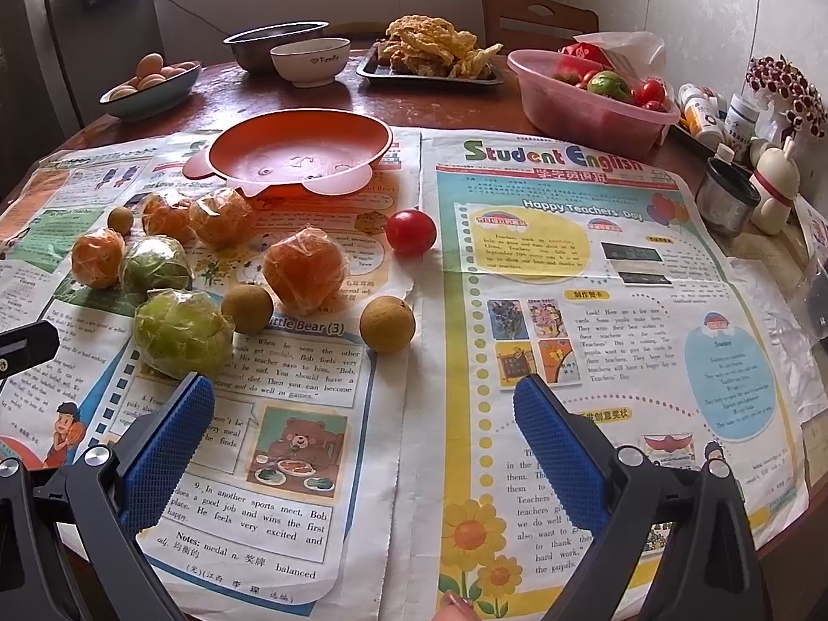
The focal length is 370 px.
Operator: Can you estimate how wide the brown longan actually is (millimeters)?
Robot: 25 millimeters
Operator: Need the closer of the wrapped green fruit and the orange plate to the camera.
Robot: The wrapped green fruit
Operator: Could you estimate how far the newspaper is from the camera (millimeters)?
Robot: 171 millimeters
